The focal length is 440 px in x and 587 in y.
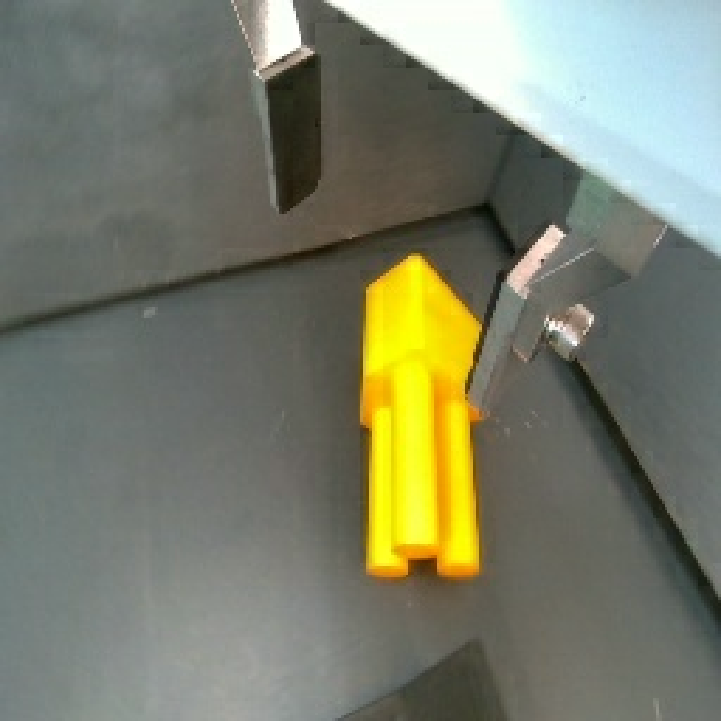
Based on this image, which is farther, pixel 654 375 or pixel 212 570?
pixel 654 375

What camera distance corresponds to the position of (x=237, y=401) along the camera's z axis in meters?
0.253

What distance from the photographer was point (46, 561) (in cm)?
21.0

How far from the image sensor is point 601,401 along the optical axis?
24.8 cm

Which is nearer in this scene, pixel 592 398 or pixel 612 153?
pixel 612 153

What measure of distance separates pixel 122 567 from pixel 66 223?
0.161 m

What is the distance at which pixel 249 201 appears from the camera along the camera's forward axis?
28.6cm

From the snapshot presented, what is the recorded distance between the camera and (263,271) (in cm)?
29.9

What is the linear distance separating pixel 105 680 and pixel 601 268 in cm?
22.0

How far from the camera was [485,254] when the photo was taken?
0.312m

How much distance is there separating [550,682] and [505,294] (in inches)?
5.91

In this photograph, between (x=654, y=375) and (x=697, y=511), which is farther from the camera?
(x=654, y=375)

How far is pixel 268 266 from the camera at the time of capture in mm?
302

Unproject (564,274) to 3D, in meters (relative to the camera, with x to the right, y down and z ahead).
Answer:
(0.050, -0.016, 0.103)

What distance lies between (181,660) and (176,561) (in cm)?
3.4

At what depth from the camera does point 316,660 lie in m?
0.193

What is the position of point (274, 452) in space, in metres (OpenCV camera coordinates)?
(-0.042, 0.036, 0.239)

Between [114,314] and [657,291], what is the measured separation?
32.2 cm

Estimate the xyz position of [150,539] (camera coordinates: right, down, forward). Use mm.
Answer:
(-99, 65, 216)

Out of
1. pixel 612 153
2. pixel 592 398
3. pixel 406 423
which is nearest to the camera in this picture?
pixel 612 153

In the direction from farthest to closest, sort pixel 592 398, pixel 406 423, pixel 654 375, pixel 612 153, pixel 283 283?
pixel 283 283 > pixel 592 398 > pixel 654 375 > pixel 406 423 > pixel 612 153

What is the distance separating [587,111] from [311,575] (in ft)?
0.614

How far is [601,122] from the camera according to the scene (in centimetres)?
6.4
